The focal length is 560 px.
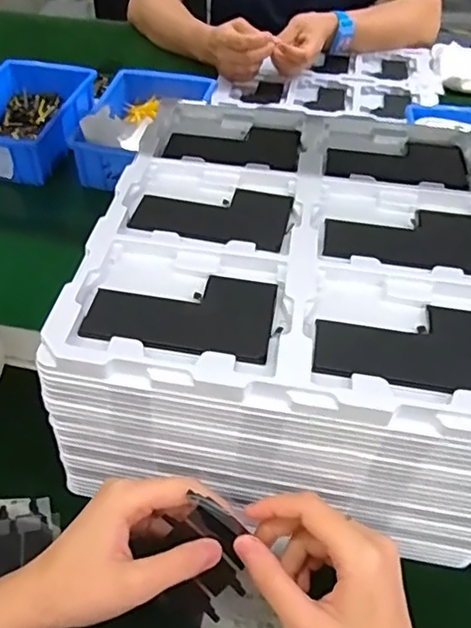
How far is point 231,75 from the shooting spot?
80.4 cm

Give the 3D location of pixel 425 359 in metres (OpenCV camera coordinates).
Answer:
(0.122, 0.030, 0.376)

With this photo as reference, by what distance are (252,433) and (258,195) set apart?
188mm

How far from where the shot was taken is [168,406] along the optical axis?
306 millimetres

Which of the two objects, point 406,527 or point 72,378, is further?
point 406,527

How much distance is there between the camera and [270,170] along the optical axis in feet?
1.44

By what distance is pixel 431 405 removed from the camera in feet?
0.94

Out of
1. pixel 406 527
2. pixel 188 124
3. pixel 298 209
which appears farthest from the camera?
pixel 188 124

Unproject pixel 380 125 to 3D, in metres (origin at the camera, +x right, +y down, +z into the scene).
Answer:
(0.124, -0.162, 0.502)

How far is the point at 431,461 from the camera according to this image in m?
0.30

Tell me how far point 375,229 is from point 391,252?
28 mm

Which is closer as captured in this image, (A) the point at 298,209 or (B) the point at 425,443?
(B) the point at 425,443

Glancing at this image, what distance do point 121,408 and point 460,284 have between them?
21.9 centimetres

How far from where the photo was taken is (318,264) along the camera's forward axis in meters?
0.36

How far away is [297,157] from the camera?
1.486 feet

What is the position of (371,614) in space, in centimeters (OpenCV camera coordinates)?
(6.7, 14.9, 28.2)

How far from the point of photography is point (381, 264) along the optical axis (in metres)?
0.37

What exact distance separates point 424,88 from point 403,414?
679mm

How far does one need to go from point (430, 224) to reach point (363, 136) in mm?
124

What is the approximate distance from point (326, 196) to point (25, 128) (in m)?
0.48

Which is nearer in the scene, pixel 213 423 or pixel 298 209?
pixel 213 423

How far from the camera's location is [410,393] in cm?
29.6

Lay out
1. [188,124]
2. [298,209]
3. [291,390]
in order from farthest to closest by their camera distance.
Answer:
[188,124]
[298,209]
[291,390]
